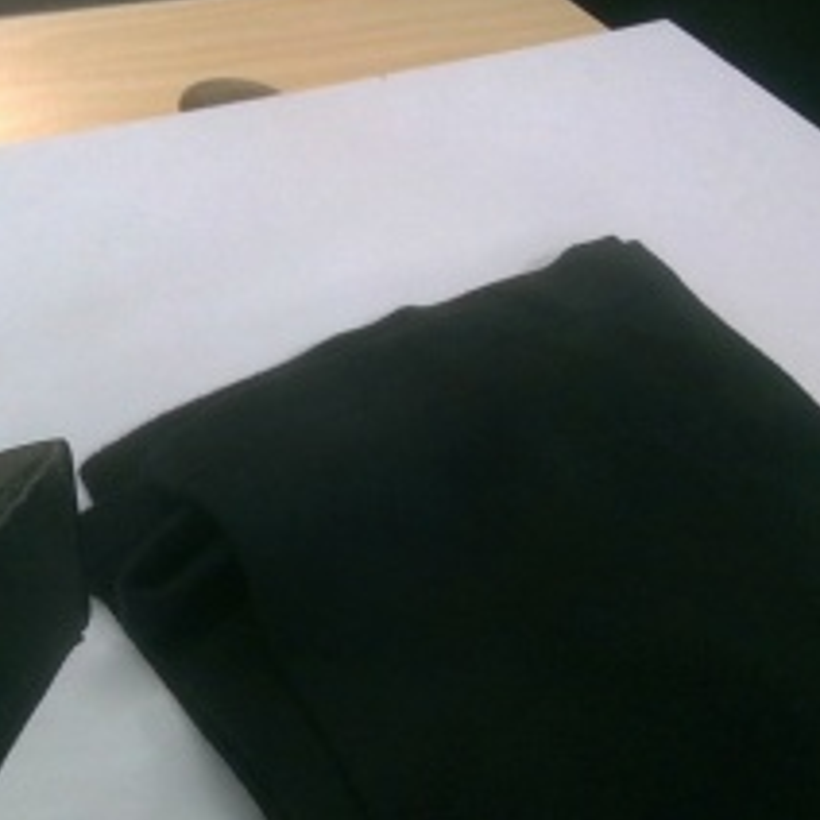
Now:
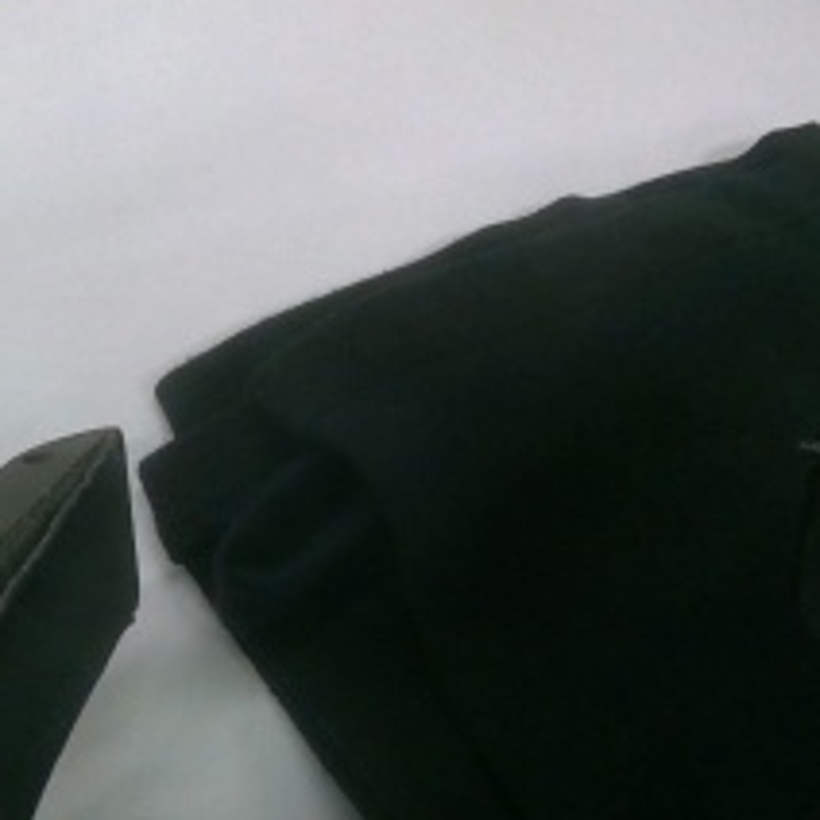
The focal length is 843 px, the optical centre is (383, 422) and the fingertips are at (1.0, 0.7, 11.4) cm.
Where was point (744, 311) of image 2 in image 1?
[529, 390]
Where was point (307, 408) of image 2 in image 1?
[179, 477]
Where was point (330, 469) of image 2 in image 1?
[199, 519]
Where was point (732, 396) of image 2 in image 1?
[515, 454]
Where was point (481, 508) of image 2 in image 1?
[317, 545]
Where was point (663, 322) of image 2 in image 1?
[462, 402]
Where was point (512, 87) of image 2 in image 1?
[368, 219]
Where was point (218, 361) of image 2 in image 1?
[125, 448]
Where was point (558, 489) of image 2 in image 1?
[376, 528]
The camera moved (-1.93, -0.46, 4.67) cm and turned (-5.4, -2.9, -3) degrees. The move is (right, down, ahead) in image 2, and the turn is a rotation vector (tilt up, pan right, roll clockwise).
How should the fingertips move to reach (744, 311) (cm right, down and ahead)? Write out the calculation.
In image 1: (529, 390)
Lens distortion: small
With the camera's turn undone = (529, 390) rotated by (5.4, 2.9, 3) degrees = (578, 318)
Shift in x = 578 - 744 = -166 px
Pixels from centre = 578 - 383 = 195 px
Depth = (focal length * move right - pixels from centre * move ahead) / shift = (843 * (-1.93) - 195 * 4.67) / (-166) = (-1626.99 - 910.65) / (-166) = -2537.64 / (-166) = 15.3 cm
Right of the camera = (x - centre x) * depth / focal length = (744 - 383) * 15.3 / 843 = 6.6 cm
Down from the camera = (y - centre y) * depth / focal length = (311 - 422) * 15.3 / 843 = -2.0 cm
Offset = (right, down, depth) - fingertips = (6.6, -2.0, 15.3) - (1.0, 0.7, 11.4) = (5.6, -2.7, 3.9) cm
Would the fingertips close on that exact spot? no
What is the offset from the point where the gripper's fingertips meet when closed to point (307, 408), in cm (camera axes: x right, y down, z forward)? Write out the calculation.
In image 1: (179, 477)
Lens distortion: small
With the camera's turn undone = (179, 477) rotated by (5.4, 2.9, 3) degrees = (223, 388)
Shift in x = 223 - 307 = -84 px
Pixels from centre = 223 - 383 = -160 px
Depth = (focal length * move right - pixels from centre * move ahead) / shift = (843 * (-1.93) - (-160) * 4.67) / (-84) = (-1626.99 - (-747.2)) / (-84) = -879.79 / (-84) = 10.5 cm
Right of the camera = (x - centre x) * depth / focal length = (307 - 383) * 10.5 / 843 = -0.9 cm
Down from the camera = (y - centre y) * depth / focal length = (408 - 422) * 10.5 / 843 = -0.2 cm
Offset = (right, down, depth) - fingertips = (-0.9, -0.2, 10.5) - (1.0, 0.7, 11.4) = (-1.9, -0.9, -0.9) cm
Would the fingertips close on that exact spot? maybe
